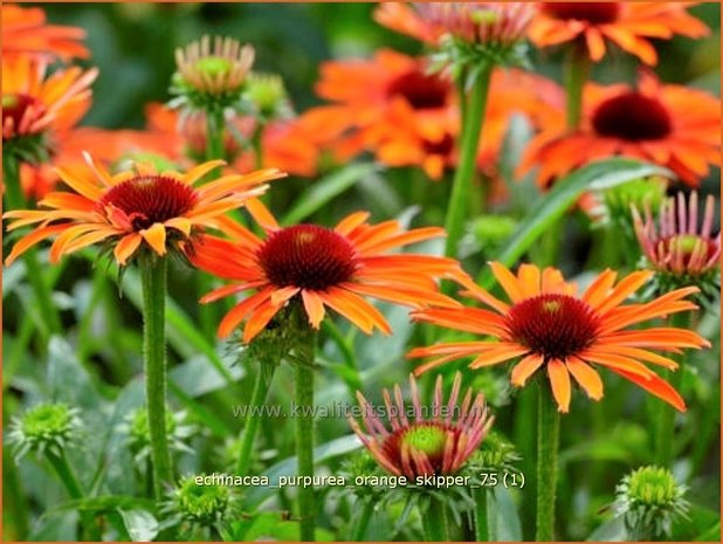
range to the orange petal @ (x=656, y=388) = 55 centimeters
viewer distance to the flower stem @ (x=155, y=365) = 58 centimeters
depth of the green leaf @ (x=566, y=200) = 66 centimeters
the narrow green leaf @ (x=326, y=191)–the spiky flower center @ (x=308, y=257) distance = 19 centimeters
the narrow green leaf @ (x=326, y=191) camera distance = 77 centimeters
line length the flower stem @ (x=155, y=365) to pixel (x=12, y=379) = 18 centimeters
the spiky flower center @ (x=308, y=257) distance from viewpoint = 57 centimeters
